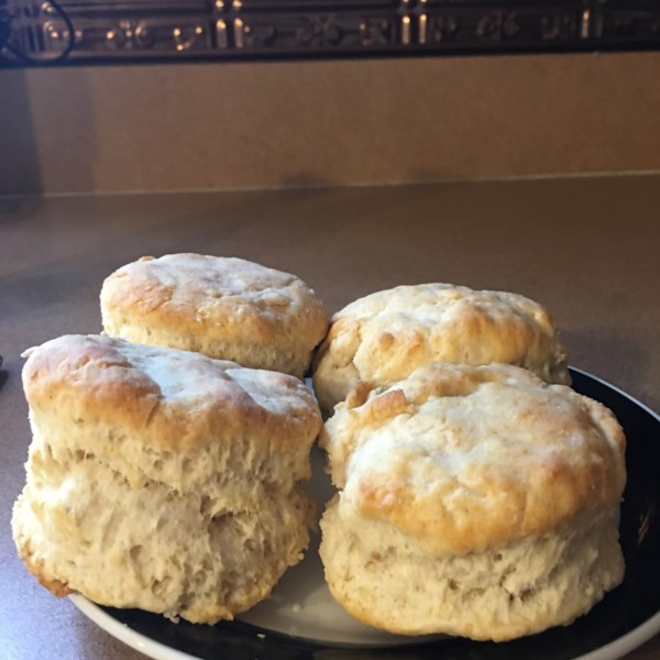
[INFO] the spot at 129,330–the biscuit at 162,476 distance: 72 mm
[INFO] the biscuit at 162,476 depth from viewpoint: 267 mm
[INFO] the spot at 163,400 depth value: 267 mm
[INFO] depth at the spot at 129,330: 329 mm
